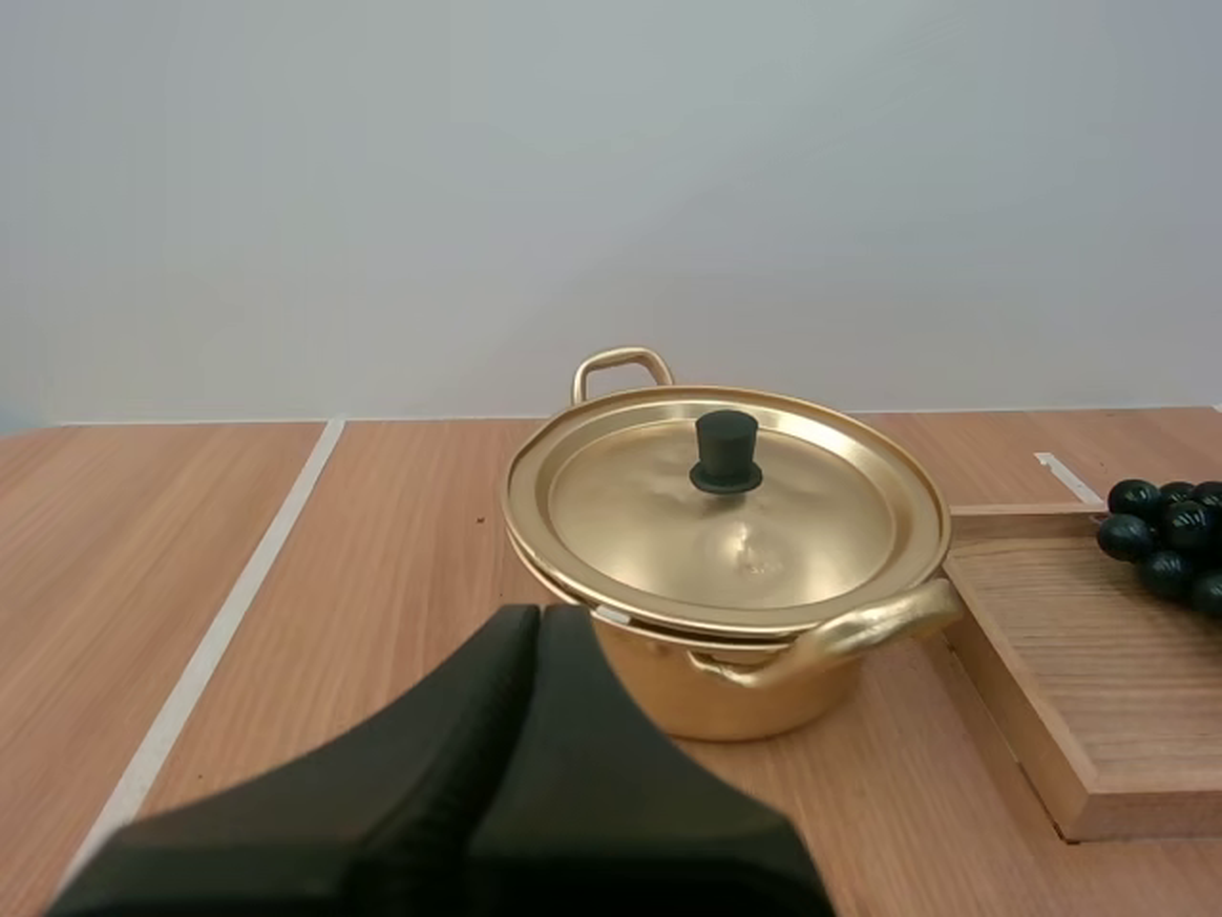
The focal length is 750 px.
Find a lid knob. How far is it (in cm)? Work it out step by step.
Position in the image: (722, 469)
Edges: (725, 409), (725, 493)
Span in pixels = 493 − 409 = 84 px
Real span ≈ 3.2 cm
Depth = focal length × real span / span in pixels = 750 × 3.2 / 84 = 28.6 cm
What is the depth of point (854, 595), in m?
0.24
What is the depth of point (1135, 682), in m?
0.29
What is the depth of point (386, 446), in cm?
46.7
